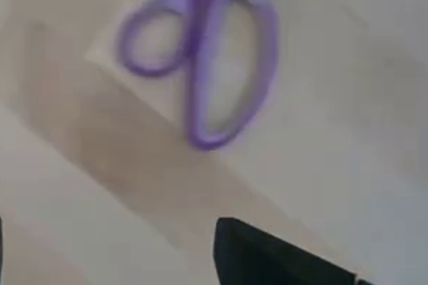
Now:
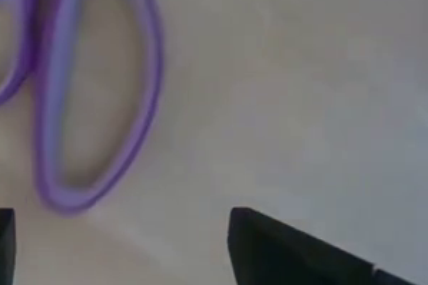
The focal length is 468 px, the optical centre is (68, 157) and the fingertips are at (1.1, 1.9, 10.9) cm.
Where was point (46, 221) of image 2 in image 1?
[190, 157]
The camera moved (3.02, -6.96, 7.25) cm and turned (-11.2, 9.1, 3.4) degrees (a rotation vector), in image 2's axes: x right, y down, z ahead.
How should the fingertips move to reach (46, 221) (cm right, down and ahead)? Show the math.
In image 1: (190, 157)
Lens distortion: small
Corrected for the turn = (190, 157) rotated by (11.2, -9.1, -3.4) degrees = (112, 60)
Parallax in y = 60 - 221 = -161 px
Pixels from centre = 60 - 157 = -97 px
Depth = (focal length · move down - pixels from centre · move ahead) / parallax = (468 · (-6.96) - (-97) · 7.25) / (-161) = (-3257.28 - (-703.25)) / (-161) = -2554.03 / (-161) = 15.9 cm
Right of the camera = (x - centre x) · depth / focal length = (46 - 68) · 15.9 / 468 = -0.7 cm
Down from the camera = (y - centre y) · depth / focal length = (221 - 157) · 15.9 / 468 = 2.2 cm
Offset = (right, down, depth) - fingertips = (-0.7, 2.2, 15.9) - (1.1, 1.9, 10.9) = (-1.8, 0.3, 5.0) cm
Between the fingers? no
